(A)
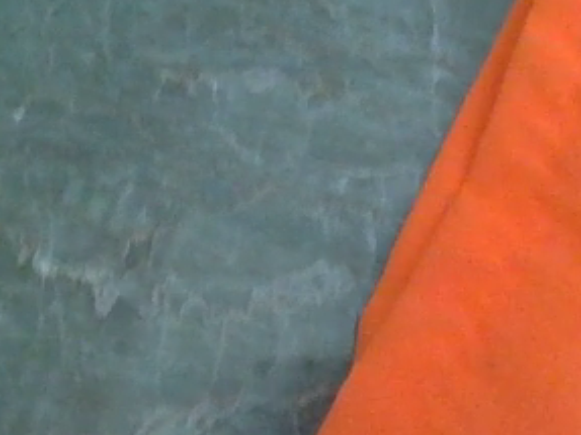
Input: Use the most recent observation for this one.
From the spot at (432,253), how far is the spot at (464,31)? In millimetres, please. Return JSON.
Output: {"value_mm": 51}
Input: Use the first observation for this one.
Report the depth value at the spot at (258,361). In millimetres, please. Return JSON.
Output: {"value_mm": 160}
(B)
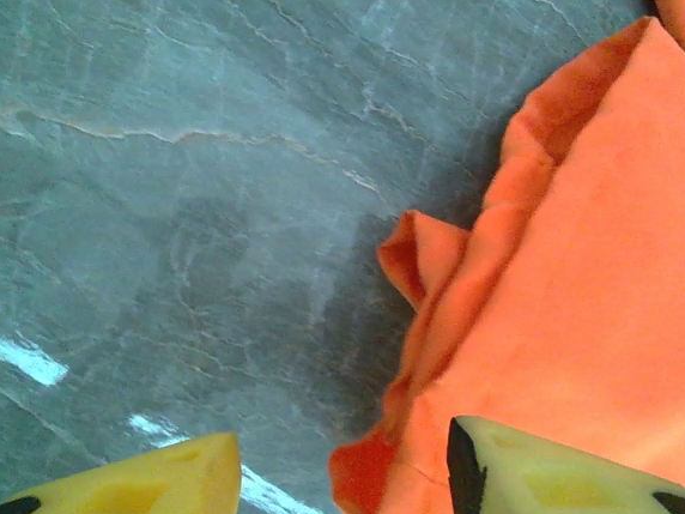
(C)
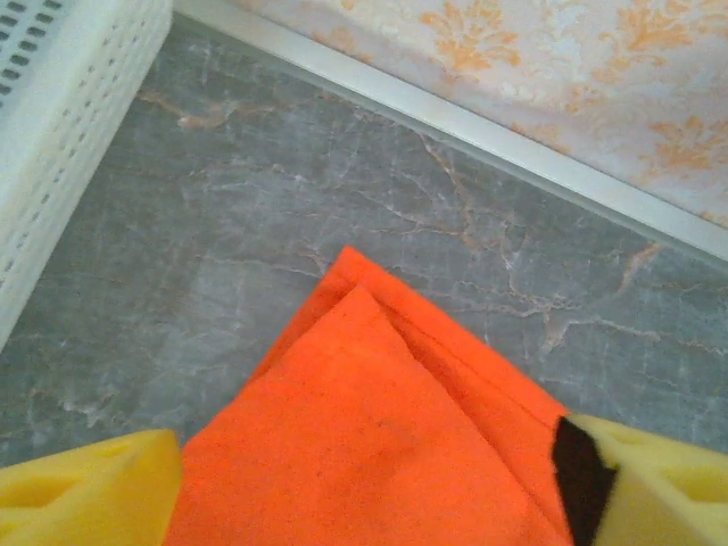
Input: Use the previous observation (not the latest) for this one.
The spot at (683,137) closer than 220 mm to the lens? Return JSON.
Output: {"value": true}
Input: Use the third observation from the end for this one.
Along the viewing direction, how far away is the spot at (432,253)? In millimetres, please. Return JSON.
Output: {"value_mm": 164}
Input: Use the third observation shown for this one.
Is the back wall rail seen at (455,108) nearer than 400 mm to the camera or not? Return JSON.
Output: {"value": true}
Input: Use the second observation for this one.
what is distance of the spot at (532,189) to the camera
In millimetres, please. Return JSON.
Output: {"value_mm": 157}
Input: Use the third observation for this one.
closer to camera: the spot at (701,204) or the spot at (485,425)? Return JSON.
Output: {"value": "spot at (485,425)"}
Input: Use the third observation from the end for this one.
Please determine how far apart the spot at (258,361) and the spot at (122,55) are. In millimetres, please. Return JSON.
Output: {"value_mm": 70}
